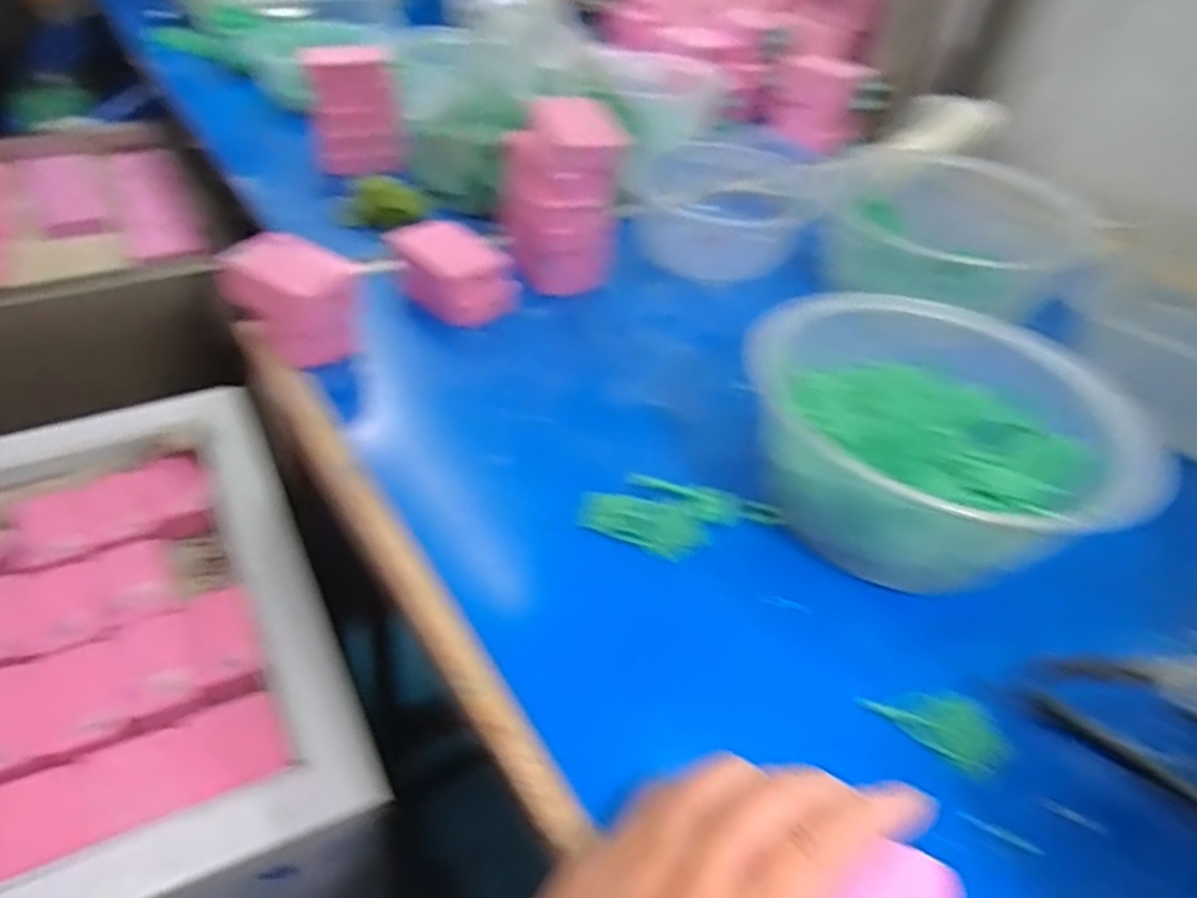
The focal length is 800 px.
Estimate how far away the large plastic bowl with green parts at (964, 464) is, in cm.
40.1
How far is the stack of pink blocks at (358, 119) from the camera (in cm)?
70.4
